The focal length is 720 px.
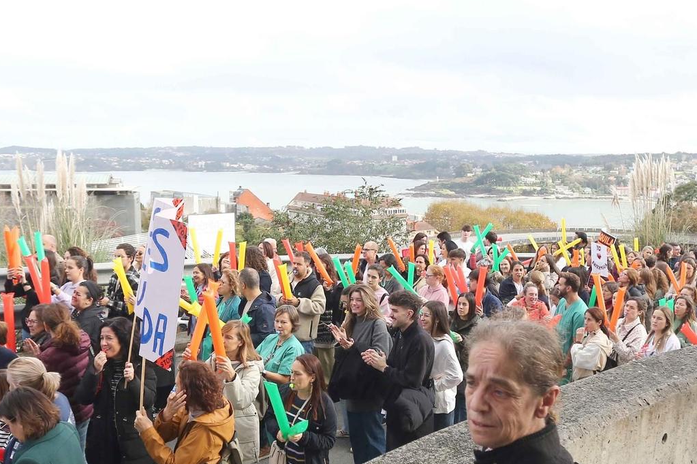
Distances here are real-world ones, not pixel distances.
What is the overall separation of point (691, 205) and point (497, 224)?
22.3ft

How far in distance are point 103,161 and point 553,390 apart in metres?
43.7

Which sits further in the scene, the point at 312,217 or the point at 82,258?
the point at 312,217

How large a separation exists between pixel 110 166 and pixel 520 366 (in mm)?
36060

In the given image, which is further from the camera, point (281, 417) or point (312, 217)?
point (312, 217)

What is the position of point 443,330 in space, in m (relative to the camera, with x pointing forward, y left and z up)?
(6.02, -0.80, -0.84)

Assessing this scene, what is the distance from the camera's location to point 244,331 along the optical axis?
5417 mm

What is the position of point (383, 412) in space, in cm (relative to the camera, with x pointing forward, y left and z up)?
(650, -33, -167)

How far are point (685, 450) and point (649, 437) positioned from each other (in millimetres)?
399

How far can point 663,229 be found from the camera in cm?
2100

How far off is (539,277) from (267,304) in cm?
364

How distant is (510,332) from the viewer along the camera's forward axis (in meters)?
1.74

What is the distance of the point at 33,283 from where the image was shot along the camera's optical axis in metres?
7.92

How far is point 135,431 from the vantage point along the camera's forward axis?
4688mm

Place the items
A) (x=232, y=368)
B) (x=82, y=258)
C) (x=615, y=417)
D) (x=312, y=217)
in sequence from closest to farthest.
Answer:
(x=615, y=417), (x=232, y=368), (x=82, y=258), (x=312, y=217)

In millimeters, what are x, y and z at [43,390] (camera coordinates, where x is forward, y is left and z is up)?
(4041, 1721, -904)

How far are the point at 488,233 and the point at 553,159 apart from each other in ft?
161

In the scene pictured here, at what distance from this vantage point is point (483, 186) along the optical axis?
1467 inches

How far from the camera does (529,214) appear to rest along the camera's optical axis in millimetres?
26908

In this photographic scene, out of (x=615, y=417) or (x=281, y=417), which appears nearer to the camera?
(x=615, y=417)

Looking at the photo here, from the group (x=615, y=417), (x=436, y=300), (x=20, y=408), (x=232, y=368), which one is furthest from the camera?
(x=436, y=300)

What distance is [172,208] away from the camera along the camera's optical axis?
4580mm

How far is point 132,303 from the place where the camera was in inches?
289
